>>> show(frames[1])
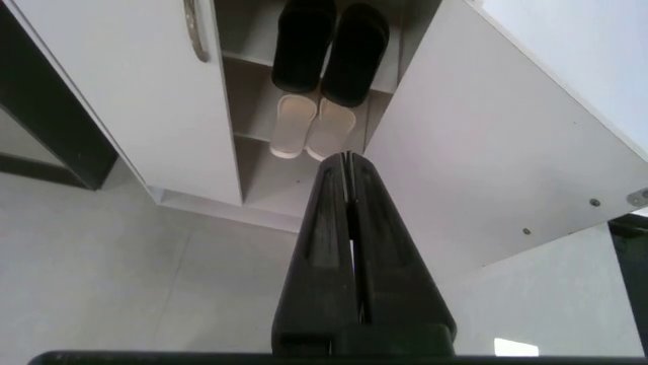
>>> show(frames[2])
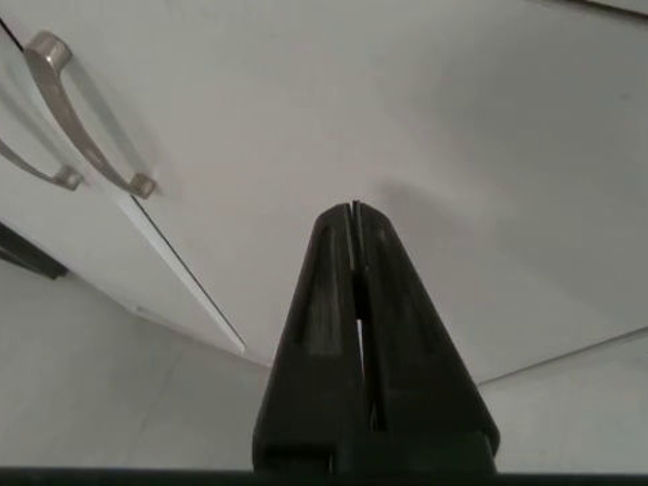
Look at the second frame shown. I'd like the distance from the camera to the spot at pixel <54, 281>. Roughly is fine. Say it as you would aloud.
Forty inches.

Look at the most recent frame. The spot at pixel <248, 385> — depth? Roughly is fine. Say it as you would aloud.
Thirty-six inches.

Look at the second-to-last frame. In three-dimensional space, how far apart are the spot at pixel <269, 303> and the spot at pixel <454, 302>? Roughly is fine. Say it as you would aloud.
Twenty inches.

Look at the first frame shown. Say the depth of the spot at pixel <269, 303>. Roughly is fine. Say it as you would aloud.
Thirty-four inches.

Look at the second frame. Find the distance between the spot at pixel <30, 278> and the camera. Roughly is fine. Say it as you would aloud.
Forty inches.

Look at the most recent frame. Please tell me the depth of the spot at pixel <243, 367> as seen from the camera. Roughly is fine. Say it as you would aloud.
Thirty-six inches.

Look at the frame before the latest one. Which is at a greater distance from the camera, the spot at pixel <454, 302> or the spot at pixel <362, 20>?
The spot at pixel <454, 302>.

